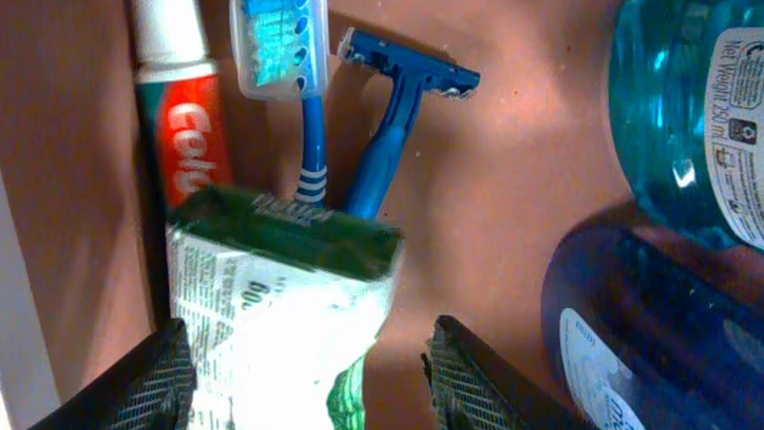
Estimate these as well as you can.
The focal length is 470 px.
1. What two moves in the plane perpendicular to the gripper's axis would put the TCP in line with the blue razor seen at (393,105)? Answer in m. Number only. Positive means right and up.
[0.026, 0.028]
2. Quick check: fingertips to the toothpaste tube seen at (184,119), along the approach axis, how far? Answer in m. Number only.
0.060
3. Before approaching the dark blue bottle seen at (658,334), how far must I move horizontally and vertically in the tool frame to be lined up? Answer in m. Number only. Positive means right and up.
[0.097, -0.024]
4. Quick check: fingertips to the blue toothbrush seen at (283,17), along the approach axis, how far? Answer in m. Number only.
0.062
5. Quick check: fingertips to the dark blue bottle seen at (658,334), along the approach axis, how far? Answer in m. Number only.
0.026
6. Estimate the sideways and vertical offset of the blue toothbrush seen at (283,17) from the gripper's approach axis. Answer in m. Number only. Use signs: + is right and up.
[-0.008, 0.056]
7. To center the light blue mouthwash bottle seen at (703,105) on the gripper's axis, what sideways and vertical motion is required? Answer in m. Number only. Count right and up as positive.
[0.098, 0.038]
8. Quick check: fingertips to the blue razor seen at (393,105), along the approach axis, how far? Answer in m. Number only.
0.072
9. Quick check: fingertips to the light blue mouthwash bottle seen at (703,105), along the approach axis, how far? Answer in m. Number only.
0.041
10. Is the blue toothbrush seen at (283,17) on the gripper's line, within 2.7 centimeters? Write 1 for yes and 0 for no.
0
